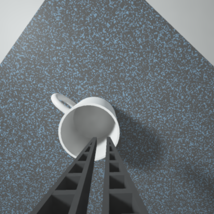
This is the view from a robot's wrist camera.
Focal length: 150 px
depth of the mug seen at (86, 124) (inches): 12
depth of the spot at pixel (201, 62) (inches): 11
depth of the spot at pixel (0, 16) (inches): 44
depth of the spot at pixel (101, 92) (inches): 11
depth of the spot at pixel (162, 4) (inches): 44
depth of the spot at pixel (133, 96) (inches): 11
